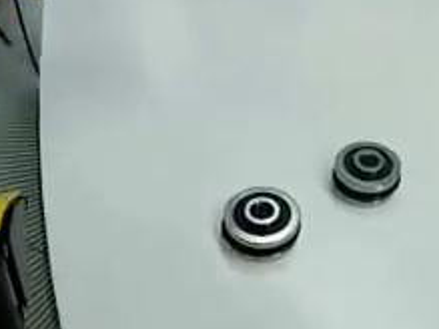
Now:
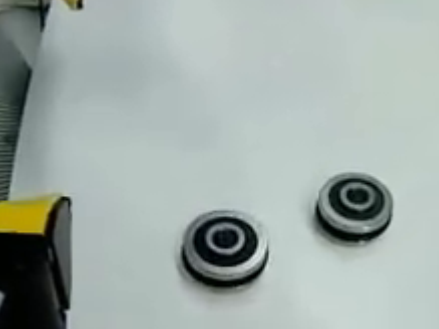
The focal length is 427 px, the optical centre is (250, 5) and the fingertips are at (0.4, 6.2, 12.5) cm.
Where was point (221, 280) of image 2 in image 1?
[261, 249]
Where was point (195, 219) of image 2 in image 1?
[233, 196]
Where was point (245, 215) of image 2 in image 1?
[276, 189]
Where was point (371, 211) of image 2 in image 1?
[383, 172]
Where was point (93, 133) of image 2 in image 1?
[91, 131]
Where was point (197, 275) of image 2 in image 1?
[237, 246]
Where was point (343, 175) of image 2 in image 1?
[354, 144]
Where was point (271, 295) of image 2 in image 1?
[306, 260]
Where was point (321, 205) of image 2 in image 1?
[338, 171]
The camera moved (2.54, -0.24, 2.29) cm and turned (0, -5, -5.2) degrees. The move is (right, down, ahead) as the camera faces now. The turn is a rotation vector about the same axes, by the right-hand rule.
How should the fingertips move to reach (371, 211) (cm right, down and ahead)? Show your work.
Match in image 1: (383, 172)
Lens distortion: too large to triangulate
Depth ≈ 20.5 cm
Right of the camera ≈ 6.5 cm
Down from the camera ≈ 11.1 cm
From the fingertips = (right, down, depth) − fingertips = (6.5, 11.1, 20.5) − (0.4, 6.2, 12.5) = (6.1, 4.9, 8.0) cm
Would closing now pinch that exact spot? no
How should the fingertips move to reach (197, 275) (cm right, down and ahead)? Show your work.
Match in image 1: (237, 246)
Lens distortion: too large to triangulate
Depth ≈ 17.7 cm
Right of the camera ≈ -2.6 cm
Down from the camera ≈ 13.2 cm
From the fingertips = (right, down, depth) − fingertips = (-2.6, 13.2, 17.7) − (0.4, 6.2, 12.5) = (-3.0, 7.0, 5.2) cm
Would closing now pinch that exact spot? no
